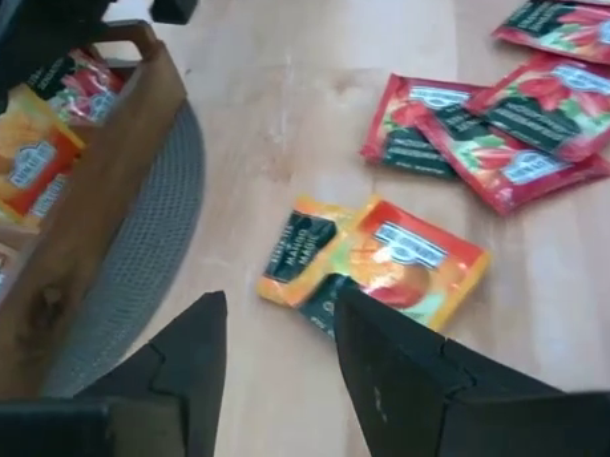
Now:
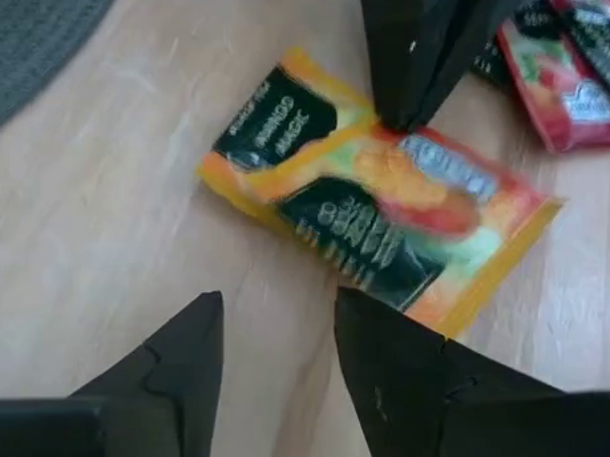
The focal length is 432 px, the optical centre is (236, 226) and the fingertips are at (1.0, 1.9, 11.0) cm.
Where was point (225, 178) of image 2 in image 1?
[272, 291]
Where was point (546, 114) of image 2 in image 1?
[489, 187]
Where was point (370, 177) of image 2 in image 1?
[356, 269]
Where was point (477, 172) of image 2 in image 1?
[429, 245]
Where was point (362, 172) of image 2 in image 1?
[351, 266]
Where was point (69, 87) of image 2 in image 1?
[181, 282]
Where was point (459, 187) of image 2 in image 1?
[415, 262]
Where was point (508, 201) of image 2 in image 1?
[451, 263]
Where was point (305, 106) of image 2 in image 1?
[313, 231]
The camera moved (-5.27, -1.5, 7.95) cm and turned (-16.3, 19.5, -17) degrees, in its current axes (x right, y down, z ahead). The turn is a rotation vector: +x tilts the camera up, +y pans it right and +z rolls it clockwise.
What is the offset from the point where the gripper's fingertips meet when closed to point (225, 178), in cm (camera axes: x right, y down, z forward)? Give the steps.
Match in image 1: (272, 291)
Lens distortion: small
Without the rotation = (272, 291) rotated by (16.3, -19.5, 17) degrees = (121, 153)
Parallax in x = 121 - 225 = -104 px
Pixels from centre = 121 - 236 = -115 px
Depth = (focal length · move right - pixels from centre · move ahead) / parallax = (432 · (-5.27) - (-115) · 7.95) / (-104) = (-2276.64 - (-914.25)) / (-104) = -1362.39 / (-104) = 13.1 cm
Right of the camera = (x - centre x) · depth / focal length = (225 - 236) · 13.1 / 432 = -0.3 cm
Down from the camera = (y - centre y) · depth / focal length = (178 - 226) · 13.1 / 432 = -1.5 cm
Offset = (right, down, depth) - fingertips = (-0.3, -1.5, 13.1) - (1.0, 1.9, 11.0) = (-1.3, -3.4, 2.1) cm
Between the fingers? no
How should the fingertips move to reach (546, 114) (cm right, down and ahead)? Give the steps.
Match in image 1: (489, 187)
Lens distortion: small
Without the rotation = (489, 187) rotated by (16.3, -19.5, 17) degrees = (344, 122)
Parallax in x = 344 - 546 = -202 px
Pixels from centre = 344 - 236 = 108 px
Depth = (focal length · move right - pixels from centre · move ahead) / parallax = (432 · (-5.27) - 108 · 7.95) / (-202) = (-2276.64 - 858.6) / (-202) = -3135.24 / (-202) = 15.5 cm
Right of the camera ≈ 11.3 cm
Down from the camera ≈ -4.0 cm
Offset = (right, down, depth) - fingertips = (11.3, -4.0, 15.5) - (1.0, 1.9, 11.0) = (10.3, -5.9, 4.5) cm
Between the fingers? no
